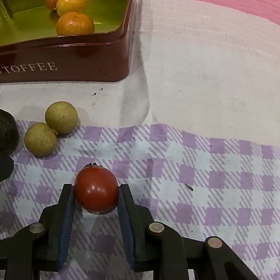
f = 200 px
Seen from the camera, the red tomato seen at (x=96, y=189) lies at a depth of 10.8 centimetres.
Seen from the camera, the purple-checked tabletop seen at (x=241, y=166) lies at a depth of 13.8 centimetres.
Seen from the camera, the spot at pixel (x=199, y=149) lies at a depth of 14.3 centimetres.
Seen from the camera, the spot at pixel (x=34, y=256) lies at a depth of 5.8 centimetres.
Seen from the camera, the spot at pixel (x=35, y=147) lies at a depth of 12.3 centimetres.
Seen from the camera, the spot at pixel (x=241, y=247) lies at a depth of 11.3 centimetres.
